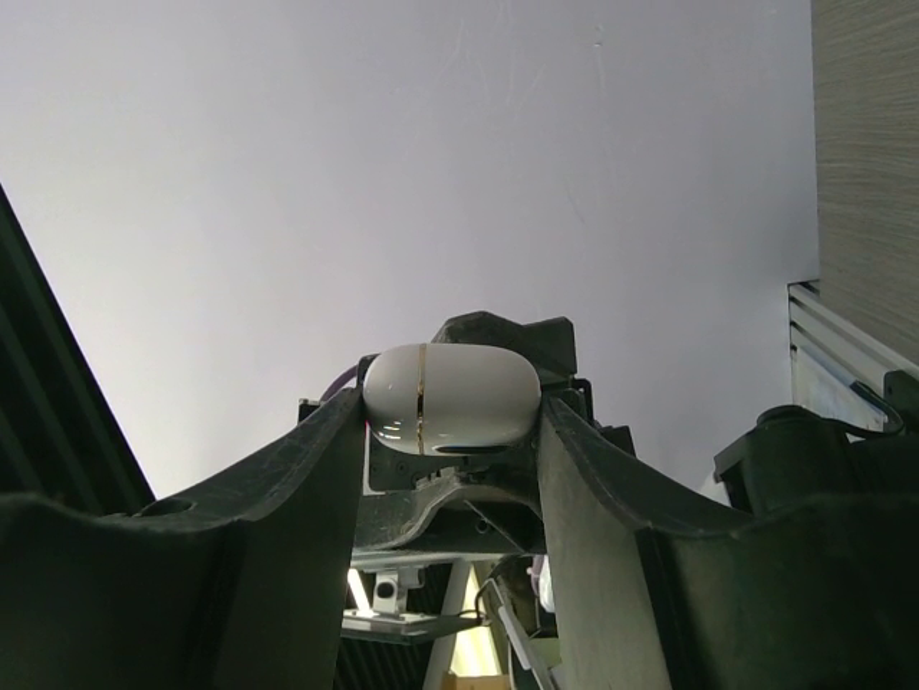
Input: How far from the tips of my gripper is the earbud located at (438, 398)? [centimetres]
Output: 1.6 cm.
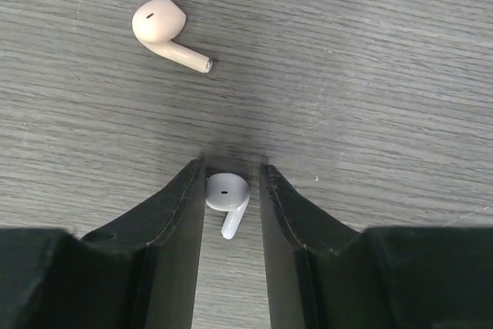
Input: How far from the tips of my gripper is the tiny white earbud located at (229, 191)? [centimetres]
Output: 0.7 cm.
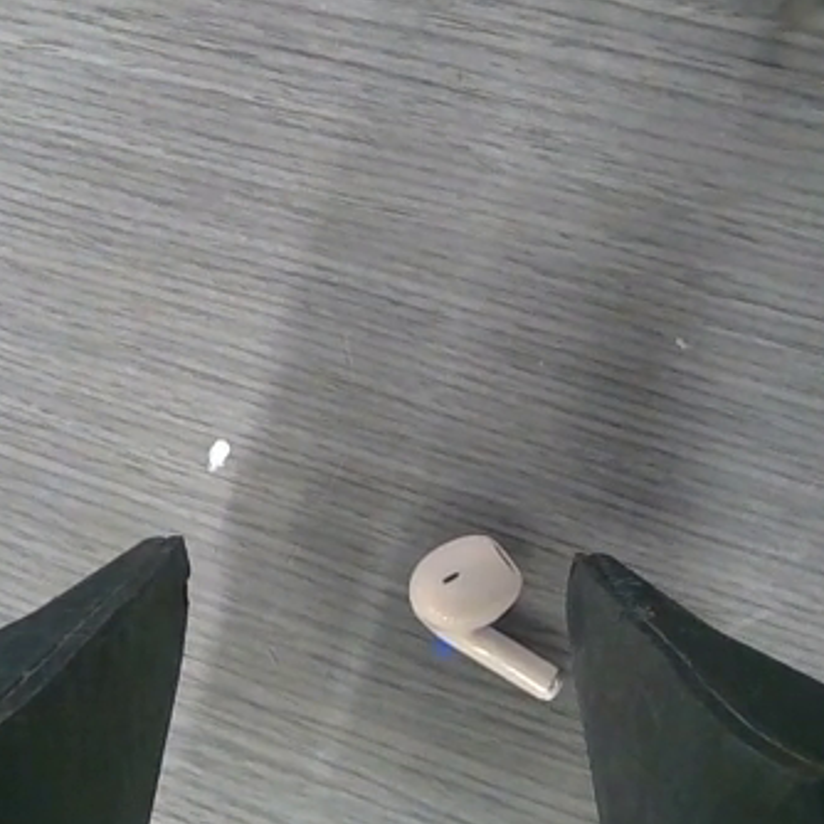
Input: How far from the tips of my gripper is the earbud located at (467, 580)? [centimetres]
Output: 1.7 cm.
